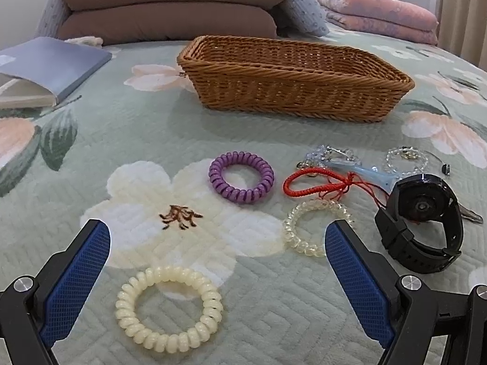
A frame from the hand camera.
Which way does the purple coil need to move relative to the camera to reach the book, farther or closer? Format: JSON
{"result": "farther"}
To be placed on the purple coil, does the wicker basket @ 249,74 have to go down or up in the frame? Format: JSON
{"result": "down"}
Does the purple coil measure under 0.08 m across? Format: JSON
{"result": true}
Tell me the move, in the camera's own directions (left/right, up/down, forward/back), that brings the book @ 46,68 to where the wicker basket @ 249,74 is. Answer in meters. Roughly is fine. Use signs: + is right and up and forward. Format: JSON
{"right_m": 0.32, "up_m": -0.05, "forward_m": -0.11}
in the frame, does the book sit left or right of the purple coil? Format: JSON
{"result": "left"}
